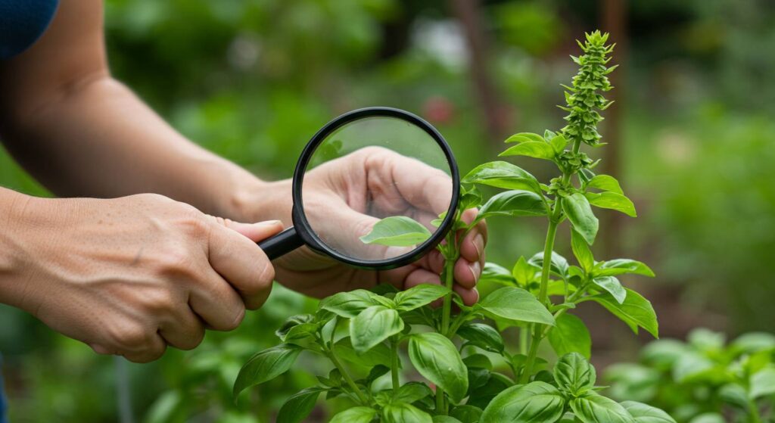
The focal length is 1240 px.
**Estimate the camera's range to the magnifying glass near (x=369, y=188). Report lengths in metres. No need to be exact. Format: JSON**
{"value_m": 0.67}

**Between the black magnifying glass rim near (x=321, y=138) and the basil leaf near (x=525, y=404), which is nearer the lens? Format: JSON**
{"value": "basil leaf"}

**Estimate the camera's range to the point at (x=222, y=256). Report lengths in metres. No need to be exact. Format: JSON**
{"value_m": 0.60}

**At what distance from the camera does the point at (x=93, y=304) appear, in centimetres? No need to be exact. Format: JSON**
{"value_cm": 59}

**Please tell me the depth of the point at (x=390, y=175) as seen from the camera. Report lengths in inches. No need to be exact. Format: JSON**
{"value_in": 26}

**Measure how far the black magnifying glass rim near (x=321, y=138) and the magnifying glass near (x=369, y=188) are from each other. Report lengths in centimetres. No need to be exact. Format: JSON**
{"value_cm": 4}

